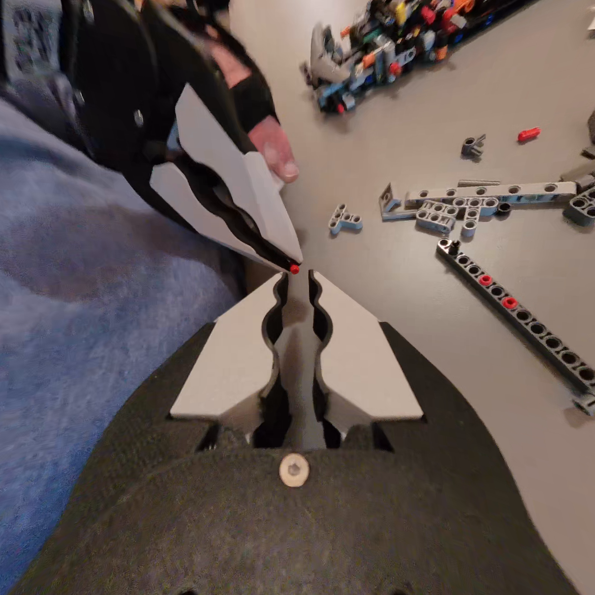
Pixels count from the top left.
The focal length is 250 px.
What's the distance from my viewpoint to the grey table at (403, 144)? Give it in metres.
Approximately 0.202 m
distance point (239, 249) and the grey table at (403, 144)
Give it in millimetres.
Approximately 161 mm
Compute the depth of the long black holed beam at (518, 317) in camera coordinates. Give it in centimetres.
Approximately 13.0 cm
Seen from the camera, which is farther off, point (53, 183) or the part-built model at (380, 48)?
The part-built model at (380, 48)
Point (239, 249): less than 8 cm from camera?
No
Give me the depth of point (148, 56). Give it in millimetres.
Approximately 115 mm
